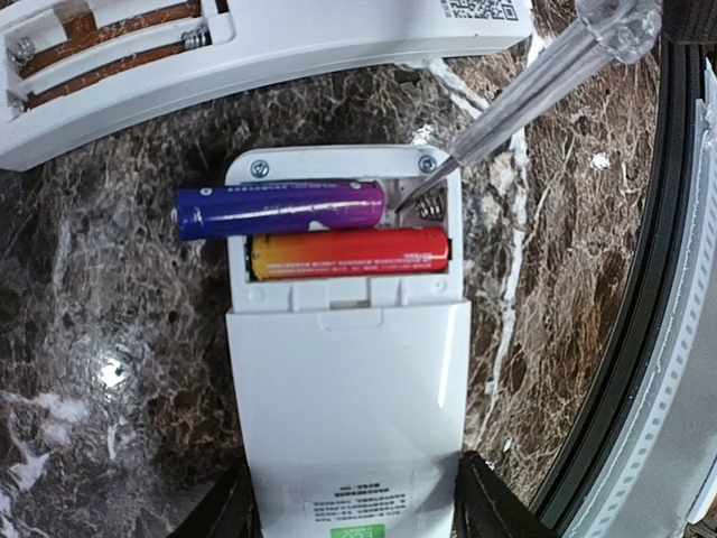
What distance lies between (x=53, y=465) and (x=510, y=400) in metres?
0.155

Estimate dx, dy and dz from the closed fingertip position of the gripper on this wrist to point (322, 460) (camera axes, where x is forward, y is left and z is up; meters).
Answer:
(-0.009, 0.009, 0.009)

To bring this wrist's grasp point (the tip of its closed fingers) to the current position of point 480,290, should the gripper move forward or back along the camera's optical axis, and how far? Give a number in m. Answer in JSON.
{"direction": "forward", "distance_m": 0.026}

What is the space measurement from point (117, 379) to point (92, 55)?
0.258 feet

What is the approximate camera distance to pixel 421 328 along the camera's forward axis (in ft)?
0.268

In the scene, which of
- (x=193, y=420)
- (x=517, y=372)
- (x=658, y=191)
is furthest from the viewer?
(x=658, y=191)

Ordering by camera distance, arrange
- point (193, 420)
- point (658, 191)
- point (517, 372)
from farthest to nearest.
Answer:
1. point (658, 191)
2. point (517, 372)
3. point (193, 420)

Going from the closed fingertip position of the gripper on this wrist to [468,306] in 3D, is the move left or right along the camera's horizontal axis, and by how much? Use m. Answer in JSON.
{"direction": "right", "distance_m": 0.024}

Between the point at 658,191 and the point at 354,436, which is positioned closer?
the point at 354,436

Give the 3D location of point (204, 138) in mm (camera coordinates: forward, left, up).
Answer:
(85, 35, 32)

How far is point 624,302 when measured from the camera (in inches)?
5.99

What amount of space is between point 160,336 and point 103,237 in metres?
0.028

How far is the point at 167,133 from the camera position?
82 millimetres

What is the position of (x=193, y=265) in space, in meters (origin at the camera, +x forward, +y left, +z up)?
(0.088, 0.038, 0.001)

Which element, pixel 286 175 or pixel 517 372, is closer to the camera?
pixel 286 175

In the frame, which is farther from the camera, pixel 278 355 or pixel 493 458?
pixel 493 458

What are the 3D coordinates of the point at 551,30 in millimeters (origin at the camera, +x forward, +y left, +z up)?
(120, -83, 97)

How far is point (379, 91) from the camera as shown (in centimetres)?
9.9

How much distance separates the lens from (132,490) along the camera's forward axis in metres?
0.087

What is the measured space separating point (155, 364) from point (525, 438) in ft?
0.460

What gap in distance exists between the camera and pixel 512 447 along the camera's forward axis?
135 millimetres

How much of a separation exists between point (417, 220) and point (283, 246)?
3.0 cm

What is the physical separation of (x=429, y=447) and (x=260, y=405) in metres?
0.042

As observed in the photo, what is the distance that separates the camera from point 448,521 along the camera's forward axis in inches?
3.60

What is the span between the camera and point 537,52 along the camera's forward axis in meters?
0.118

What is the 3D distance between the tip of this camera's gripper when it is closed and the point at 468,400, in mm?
50

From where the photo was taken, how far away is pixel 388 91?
0.100m
